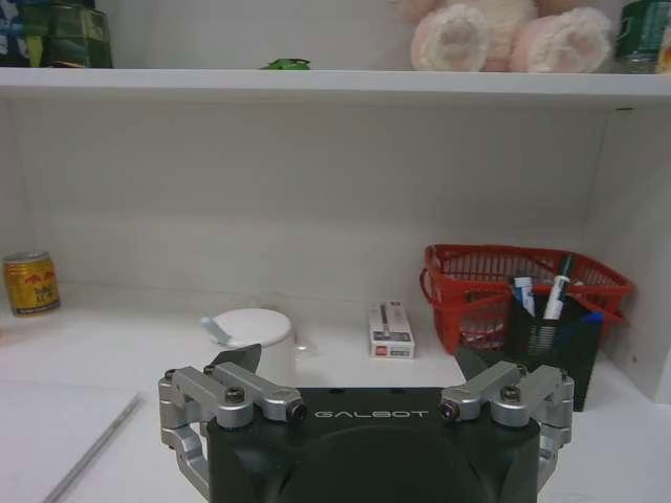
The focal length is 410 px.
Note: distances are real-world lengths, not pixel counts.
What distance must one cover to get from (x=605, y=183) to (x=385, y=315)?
1.231 ft

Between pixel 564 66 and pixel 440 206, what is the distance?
0.29 meters

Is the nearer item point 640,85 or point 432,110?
point 640,85

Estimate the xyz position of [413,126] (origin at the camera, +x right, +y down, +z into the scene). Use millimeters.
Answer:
(117, -203, 638)

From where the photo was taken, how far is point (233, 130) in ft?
2.19

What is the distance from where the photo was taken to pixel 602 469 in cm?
37.5

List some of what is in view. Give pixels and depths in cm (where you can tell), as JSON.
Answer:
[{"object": "black pen holder", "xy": [550, 330], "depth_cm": 42.9}, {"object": "green car", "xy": [285, 63]}, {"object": "white cup", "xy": [253, 330], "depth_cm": 41.2}]

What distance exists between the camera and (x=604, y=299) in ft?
1.67

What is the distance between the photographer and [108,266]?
0.77 metres

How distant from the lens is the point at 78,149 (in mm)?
706

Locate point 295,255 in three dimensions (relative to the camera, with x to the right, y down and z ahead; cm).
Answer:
(-7.3, -0.4, 71.9)

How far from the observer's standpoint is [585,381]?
0.44 m

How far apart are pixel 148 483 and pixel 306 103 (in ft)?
1.64

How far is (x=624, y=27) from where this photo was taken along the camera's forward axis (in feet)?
1.53

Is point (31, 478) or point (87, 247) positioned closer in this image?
point (31, 478)

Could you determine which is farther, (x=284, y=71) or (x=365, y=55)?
(x=365, y=55)

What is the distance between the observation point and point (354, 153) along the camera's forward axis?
0.66 metres

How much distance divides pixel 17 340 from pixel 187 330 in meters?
0.23
